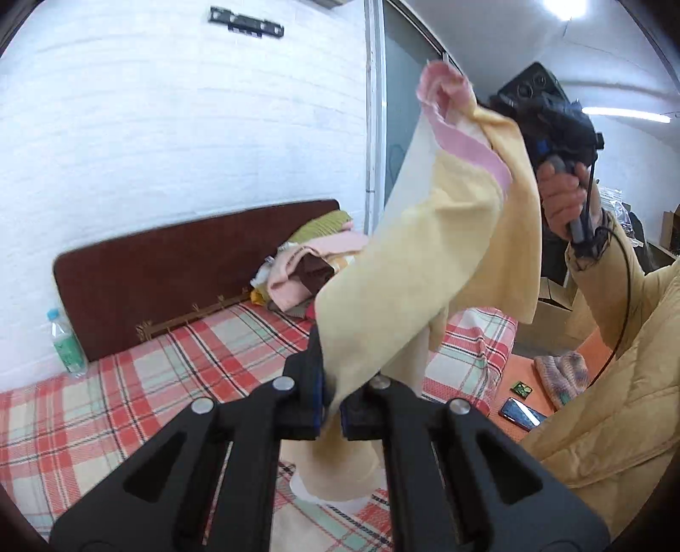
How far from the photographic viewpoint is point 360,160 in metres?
0.990

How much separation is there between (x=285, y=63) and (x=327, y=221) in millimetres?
533

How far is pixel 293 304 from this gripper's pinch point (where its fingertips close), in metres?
0.485

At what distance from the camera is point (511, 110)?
141 mm

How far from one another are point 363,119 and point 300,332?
2.830ft

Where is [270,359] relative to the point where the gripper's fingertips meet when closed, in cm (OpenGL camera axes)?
(-11.8, -13.8, -35.2)

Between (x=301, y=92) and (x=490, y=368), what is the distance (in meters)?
0.908

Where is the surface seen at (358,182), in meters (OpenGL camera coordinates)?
(0.114, 0.357, -1.018)

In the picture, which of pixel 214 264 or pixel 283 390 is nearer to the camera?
pixel 283 390

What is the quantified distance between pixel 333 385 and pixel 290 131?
77.9 cm

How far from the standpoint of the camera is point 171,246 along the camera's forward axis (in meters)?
0.514

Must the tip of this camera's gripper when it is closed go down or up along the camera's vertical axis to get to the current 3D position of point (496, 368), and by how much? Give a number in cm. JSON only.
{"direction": "down", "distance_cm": 17.5}

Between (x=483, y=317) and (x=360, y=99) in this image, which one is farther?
(x=360, y=99)

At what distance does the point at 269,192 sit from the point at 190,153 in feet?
0.859

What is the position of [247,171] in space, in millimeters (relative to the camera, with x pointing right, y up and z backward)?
(-220, 266, -640)

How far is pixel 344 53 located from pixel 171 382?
115.7cm

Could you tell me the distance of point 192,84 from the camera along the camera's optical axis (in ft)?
1.436

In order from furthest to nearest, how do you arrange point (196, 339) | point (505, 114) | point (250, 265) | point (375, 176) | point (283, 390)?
point (375, 176) → point (250, 265) → point (196, 339) → point (505, 114) → point (283, 390)

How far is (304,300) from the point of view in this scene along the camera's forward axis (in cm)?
62.4

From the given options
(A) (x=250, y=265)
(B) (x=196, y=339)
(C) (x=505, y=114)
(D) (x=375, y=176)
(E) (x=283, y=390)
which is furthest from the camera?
(D) (x=375, y=176)

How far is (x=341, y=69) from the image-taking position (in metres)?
0.771

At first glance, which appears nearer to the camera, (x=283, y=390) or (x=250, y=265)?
(x=283, y=390)

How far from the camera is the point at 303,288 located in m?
0.623

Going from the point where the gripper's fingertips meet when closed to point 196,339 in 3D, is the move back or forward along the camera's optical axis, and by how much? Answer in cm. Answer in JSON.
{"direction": "forward", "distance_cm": 38.2}

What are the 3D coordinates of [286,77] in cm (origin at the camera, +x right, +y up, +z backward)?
(-13.2, 58.1, -62.4)

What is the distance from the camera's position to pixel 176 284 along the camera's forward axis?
542 millimetres

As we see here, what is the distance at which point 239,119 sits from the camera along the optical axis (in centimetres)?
56.9
